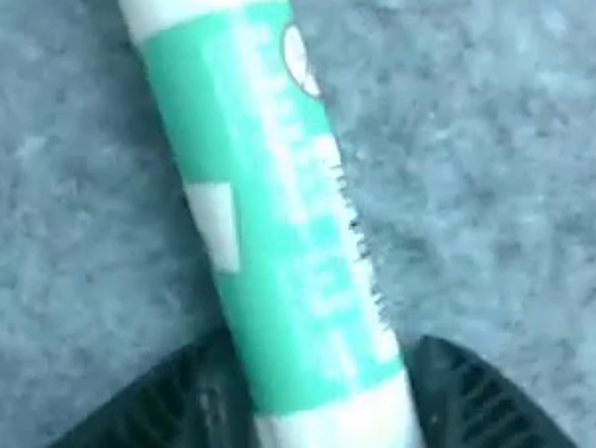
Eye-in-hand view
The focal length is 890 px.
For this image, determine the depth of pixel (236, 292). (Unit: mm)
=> 105 millimetres
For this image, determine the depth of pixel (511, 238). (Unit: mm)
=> 124 millimetres
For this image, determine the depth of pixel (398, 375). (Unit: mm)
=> 108 millimetres
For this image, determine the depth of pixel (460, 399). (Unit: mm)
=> 107 millimetres
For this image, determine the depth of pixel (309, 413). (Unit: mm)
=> 104 millimetres
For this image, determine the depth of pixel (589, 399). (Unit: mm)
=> 125 millimetres
